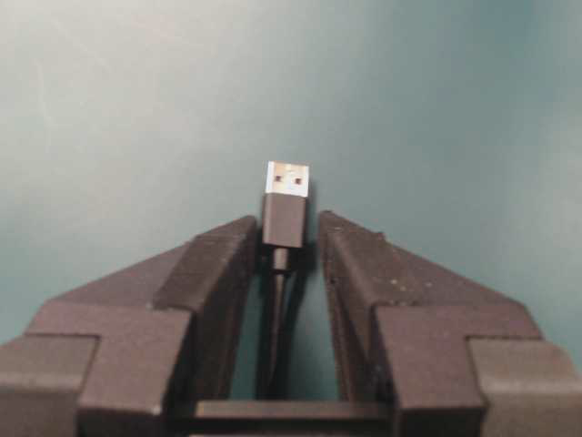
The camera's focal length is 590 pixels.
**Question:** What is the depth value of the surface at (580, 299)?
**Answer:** Maybe 14.0 centimetres.

